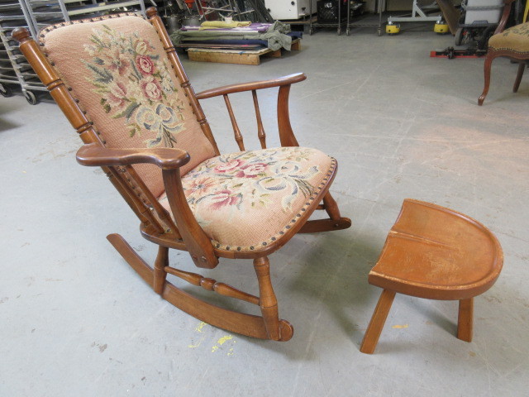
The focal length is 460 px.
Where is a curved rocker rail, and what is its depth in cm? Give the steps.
Location: (199, 305)
Opposite edges: (107, 237), (287, 340)
Size in pixels = √((287 - 107)² + (340 - 237)²) = 207 px
Physical size ≈ 56.4 cm
Distance = focal length · physical size / size in pixels = 460 · 56.4 / 207 = 125.3 cm
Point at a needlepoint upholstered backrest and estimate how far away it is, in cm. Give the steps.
Location: (127, 87)
Opposite edges: (69, 22), (195, 165)
Size in pixels = √((195 - 69)² + (165 - 22)²) = 191 px
Physical size ≈ 50.5 cm
Distance = focal length · physical size / size in pixels = 460 · 50.5 / 191 = 121.6 cm
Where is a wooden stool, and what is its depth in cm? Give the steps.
Location: (433, 263)
Opposite edges: (360, 347), (486, 228)
Size in pixels = √((486 - 360)² + (347 - 228)²) = 173 px
Physical size ≈ 40.4 cm
Distance = focal length · physical size / size in pixels = 460 · 40.4 / 173 = 107.4 cm
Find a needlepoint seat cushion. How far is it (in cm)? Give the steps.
Location: (254, 193)
Opposite edges: (170, 212), (334, 167)
Size in pixels = √((334 - 170)² + (212 - 167)²) = 170 px
Physical size ≈ 41.2 cm
Distance = focal length · physical size / size in pixels = 460 · 41.2 / 170 = 111.5 cm
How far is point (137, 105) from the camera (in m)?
1.227
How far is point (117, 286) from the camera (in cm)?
140.4
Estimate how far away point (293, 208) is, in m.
1.064
